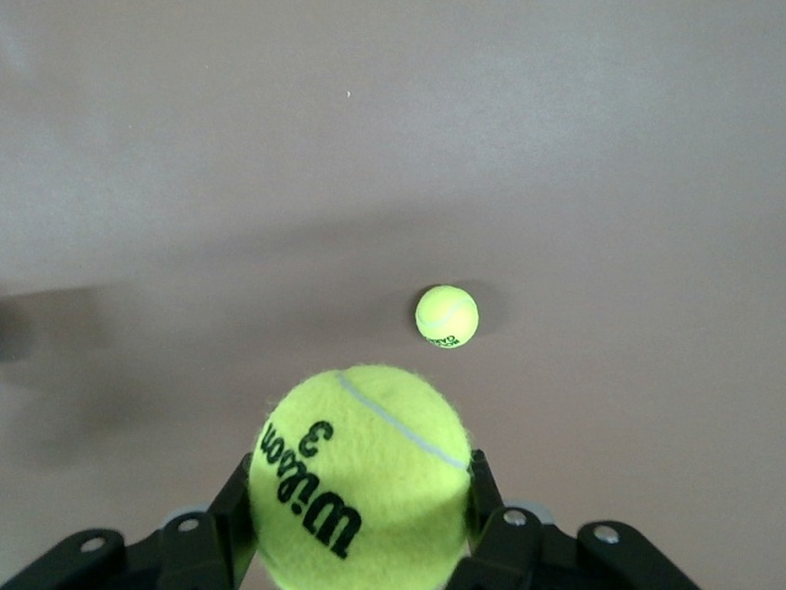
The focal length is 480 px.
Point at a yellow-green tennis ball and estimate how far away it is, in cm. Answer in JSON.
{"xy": [446, 314], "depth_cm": 50.0}
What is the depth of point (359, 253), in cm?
54.5
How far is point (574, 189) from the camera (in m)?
0.510
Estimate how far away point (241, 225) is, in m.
0.546
